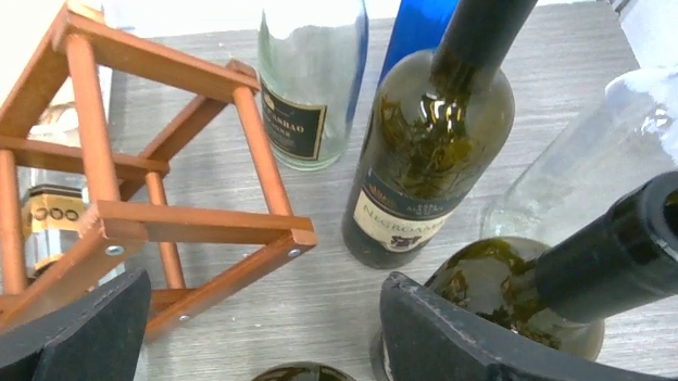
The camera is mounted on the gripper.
Input: If I poke the right side of the dark labelled bottle at (651, 252), as seen in the image, does it move closer to the label at (399, 219)?
Output: Yes
Input: If the wrist camera were remounted upside down, on which side of the label at (399, 219) would the gripper show up in its photos, left or right?
Output: Right
